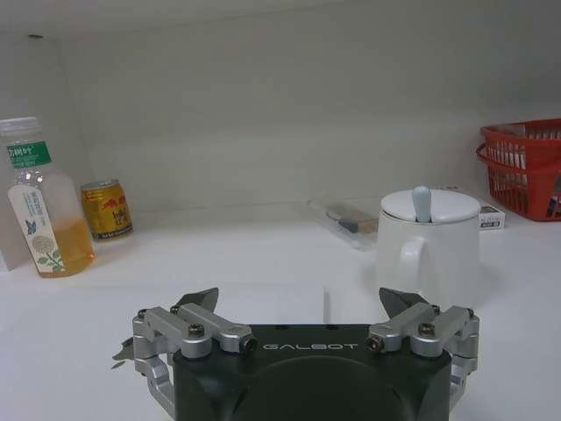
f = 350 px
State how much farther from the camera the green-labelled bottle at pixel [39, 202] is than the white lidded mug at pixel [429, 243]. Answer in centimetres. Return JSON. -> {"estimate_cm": 13.7}
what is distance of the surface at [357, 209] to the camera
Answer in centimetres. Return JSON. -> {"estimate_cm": 57.2}
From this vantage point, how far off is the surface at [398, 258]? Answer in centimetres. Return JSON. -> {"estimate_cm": 29.6}
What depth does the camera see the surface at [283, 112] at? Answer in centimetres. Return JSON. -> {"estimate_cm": 60.7}
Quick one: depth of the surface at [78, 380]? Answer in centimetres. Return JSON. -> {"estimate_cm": 26.0}
